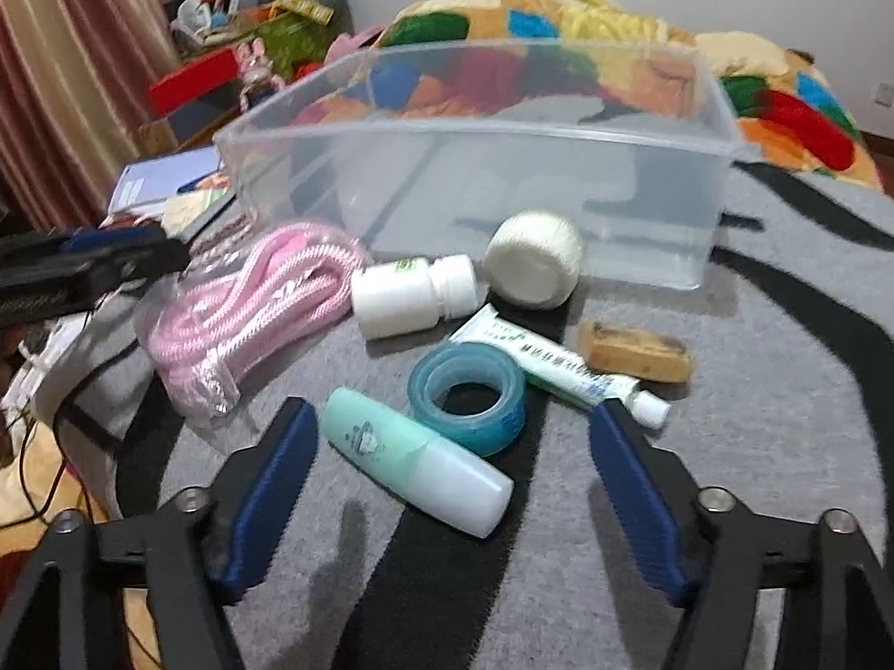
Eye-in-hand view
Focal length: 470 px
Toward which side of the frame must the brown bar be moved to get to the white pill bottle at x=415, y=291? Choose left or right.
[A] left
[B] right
[A] left
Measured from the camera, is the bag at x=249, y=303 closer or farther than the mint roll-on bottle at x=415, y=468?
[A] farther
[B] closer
[A] farther
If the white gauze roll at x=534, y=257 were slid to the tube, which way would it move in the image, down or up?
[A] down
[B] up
[A] down
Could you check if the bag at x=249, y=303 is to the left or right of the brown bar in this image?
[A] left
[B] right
[A] left
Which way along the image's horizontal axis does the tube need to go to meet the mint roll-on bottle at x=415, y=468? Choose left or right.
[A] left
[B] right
[A] left
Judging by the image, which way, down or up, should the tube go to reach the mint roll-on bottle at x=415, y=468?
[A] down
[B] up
[A] down
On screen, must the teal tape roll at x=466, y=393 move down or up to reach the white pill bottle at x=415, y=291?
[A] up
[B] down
[A] up
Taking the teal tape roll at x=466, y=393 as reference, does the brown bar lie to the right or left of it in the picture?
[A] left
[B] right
[B] right
